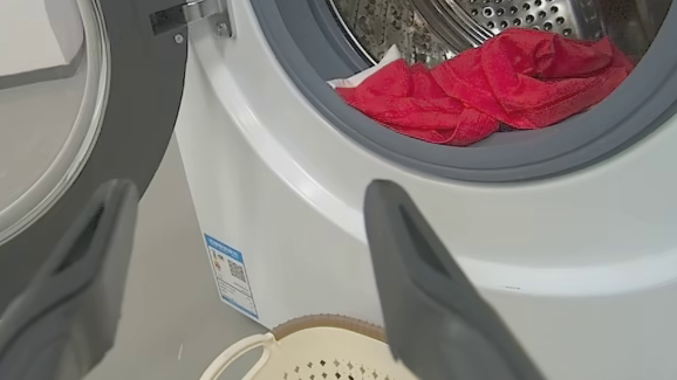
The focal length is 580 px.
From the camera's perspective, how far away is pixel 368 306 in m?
0.53

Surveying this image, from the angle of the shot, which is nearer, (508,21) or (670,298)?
(670,298)

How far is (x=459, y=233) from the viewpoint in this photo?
0.44 meters

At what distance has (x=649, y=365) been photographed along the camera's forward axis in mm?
388

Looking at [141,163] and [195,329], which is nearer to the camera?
[141,163]

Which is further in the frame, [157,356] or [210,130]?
[157,356]

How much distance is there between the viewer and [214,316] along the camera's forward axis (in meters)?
0.74

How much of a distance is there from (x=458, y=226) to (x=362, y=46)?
178 millimetres

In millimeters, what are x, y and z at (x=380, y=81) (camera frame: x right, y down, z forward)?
(31, -87, 465)

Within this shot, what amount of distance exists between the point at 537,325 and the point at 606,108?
6.35 inches

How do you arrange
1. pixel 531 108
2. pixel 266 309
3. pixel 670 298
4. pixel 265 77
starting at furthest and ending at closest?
pixel 266 309 > pixel 265 77 > pixel 531 108 > pixel 670 298

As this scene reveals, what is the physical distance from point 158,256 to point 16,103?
499 mm

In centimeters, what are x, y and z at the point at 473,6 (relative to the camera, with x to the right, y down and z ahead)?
(15.9, -22.3, 72.1)

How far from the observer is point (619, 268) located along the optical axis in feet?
1.24

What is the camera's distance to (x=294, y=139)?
50.1cm

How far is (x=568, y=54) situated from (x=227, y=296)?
0.45m

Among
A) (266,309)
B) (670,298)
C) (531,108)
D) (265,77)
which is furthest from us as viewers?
(266,309)

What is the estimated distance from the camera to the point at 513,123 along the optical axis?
1.412 feet

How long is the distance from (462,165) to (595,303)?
0.374ft

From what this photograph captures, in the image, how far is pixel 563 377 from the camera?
432 millimetres

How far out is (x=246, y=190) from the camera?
55.3 cm

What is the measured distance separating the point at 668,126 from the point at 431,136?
0.15 m

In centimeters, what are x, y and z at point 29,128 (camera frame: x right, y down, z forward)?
(-22.0, -4.4, 38.2)
